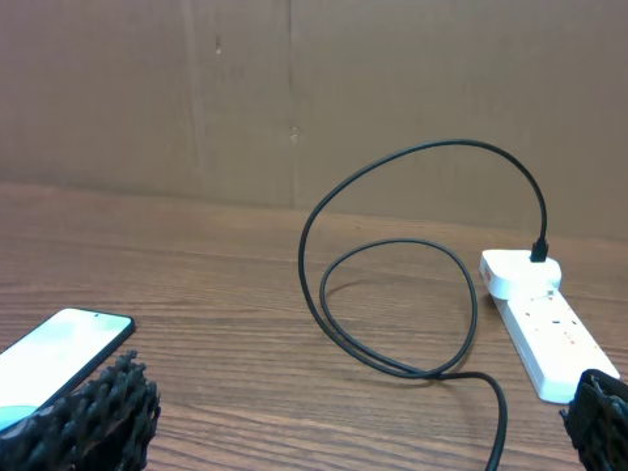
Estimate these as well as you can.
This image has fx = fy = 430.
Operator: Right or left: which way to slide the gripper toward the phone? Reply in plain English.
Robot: To line up with the phone, the gripper must shift left.
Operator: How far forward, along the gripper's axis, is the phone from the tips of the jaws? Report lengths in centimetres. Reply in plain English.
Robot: Moving straight along its axis, the tool tip reaches the level of the phone after 17.8 cm.
